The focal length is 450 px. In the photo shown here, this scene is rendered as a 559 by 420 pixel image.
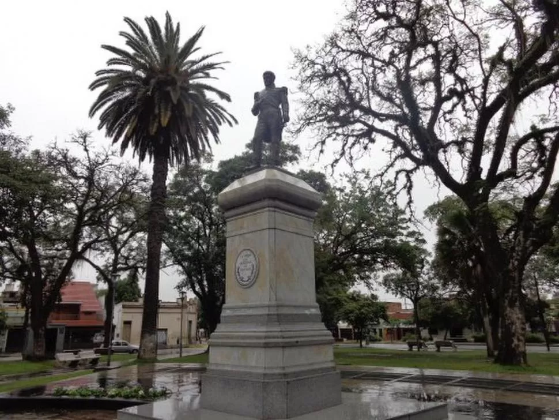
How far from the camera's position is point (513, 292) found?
53.8 feet

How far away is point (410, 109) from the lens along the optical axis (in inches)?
721

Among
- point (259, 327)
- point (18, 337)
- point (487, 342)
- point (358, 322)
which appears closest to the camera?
point (259, 327)

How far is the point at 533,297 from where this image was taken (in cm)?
4934

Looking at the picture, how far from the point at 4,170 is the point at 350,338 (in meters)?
61.1

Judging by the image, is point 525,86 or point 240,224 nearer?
point 240,224

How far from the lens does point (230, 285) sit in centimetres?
766

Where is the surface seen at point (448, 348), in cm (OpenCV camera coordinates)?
(1480, 1217, 3950)

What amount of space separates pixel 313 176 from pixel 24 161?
1605 cm

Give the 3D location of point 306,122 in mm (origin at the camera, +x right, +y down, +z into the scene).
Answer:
(1137, -3705, 19094)

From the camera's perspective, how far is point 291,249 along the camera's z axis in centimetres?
742

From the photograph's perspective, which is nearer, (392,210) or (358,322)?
(392,210)

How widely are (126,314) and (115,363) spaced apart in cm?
3577

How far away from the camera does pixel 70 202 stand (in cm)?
2442

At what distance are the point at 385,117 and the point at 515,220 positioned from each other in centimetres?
736

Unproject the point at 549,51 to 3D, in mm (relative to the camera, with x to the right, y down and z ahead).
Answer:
(9658, -5659, 16094)

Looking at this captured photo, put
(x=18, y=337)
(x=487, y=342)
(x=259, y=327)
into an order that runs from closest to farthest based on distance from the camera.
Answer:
(x=259, y=327)
(x=487, y=342)
(x=18, y=337)

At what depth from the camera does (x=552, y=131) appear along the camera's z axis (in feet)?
57.5

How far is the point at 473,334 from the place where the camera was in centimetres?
5788

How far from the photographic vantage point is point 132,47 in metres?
24.0

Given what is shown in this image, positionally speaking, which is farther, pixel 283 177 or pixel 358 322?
pixel 358 322

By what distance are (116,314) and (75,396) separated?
172ft

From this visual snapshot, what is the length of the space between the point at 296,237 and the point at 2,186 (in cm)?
1681
